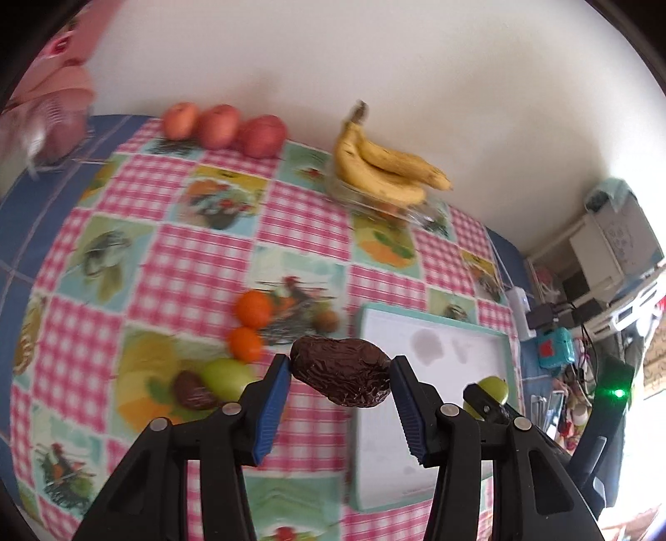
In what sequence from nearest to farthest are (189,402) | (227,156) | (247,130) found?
(189,402) → (247,130) → (227,156)

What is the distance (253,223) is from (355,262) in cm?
14.2

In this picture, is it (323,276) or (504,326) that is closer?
(323,276)

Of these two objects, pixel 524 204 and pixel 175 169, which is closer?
pixel 175 169

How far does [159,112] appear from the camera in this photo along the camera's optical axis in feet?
1.040

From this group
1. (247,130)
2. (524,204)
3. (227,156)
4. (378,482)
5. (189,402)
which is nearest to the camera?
(189,402)

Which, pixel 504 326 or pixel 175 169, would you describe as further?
pixel 504 326

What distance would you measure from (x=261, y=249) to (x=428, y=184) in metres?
0.289

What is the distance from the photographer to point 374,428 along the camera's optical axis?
0.252 meters

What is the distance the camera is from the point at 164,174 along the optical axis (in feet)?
0.900

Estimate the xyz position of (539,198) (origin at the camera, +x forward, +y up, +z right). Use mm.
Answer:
(476, 245, 524)

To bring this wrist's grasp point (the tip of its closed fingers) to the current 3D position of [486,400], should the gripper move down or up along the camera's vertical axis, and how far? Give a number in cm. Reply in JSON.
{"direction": "down", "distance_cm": 5.6}

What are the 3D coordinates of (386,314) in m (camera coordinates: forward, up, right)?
(0.306, -0.026, 0.059)

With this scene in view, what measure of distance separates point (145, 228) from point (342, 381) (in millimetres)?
293

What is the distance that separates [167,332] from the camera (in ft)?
0.697

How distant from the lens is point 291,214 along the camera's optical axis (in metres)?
0.329

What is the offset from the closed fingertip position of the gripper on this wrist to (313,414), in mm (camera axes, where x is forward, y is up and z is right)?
(108, -89, -24)

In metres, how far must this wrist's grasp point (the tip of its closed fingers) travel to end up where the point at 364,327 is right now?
0.141

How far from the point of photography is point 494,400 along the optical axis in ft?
0.567

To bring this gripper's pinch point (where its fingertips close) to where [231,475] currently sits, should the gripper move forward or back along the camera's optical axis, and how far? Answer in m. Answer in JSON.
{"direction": "back", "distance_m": 0.082}

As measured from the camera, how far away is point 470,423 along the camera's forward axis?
0.067m

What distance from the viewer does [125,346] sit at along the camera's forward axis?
186 millimetres

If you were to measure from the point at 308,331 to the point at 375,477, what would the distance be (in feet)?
0.599

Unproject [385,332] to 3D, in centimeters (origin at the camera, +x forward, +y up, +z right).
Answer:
(30.9, -4.8, 5.9)

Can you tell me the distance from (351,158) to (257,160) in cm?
15.9

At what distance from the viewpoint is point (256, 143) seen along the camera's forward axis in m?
0.327

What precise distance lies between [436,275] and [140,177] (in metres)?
0.480
